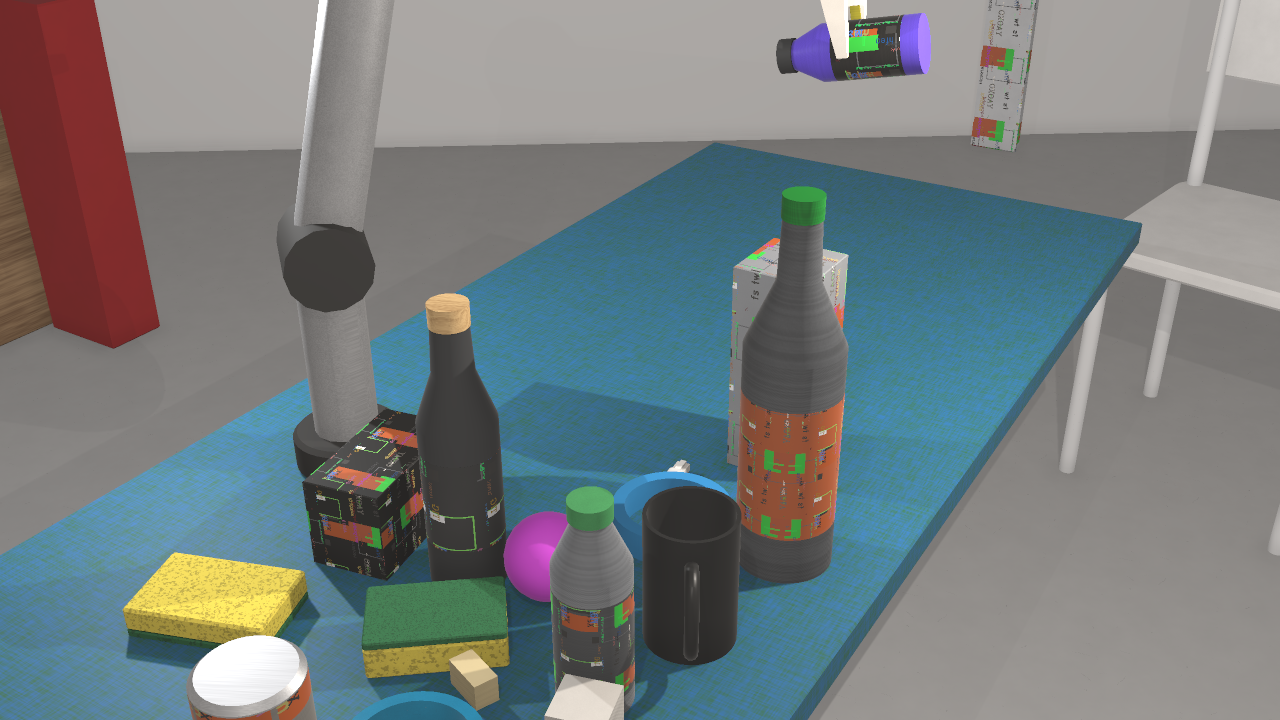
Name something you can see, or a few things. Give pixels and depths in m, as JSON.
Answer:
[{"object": "bottle", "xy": [593, 595], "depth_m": 0.803}]

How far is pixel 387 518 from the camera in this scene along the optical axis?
0.970m

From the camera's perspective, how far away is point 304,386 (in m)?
1.257

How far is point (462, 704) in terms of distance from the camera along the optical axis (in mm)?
835

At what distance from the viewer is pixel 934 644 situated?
6.505 feet

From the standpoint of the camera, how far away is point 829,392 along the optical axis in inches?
35.90

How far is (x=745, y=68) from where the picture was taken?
4.001m

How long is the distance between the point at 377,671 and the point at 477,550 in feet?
0.380

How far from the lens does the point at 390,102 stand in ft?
13.106

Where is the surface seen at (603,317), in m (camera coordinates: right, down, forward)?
(-0.039, -0.046, 1.388)

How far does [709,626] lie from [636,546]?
132 mm

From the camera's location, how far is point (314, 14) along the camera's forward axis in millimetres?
3857

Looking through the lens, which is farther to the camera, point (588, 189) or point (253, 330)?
point (588, 189)

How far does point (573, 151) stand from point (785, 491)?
3.181 meters

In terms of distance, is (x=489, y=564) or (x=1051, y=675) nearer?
(x=489, y=564)

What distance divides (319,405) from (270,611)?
8.74 inches

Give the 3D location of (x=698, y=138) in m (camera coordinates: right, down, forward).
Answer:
(0.186, -0.705, 4.100)

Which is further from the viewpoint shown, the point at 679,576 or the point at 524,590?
the point at 524,590
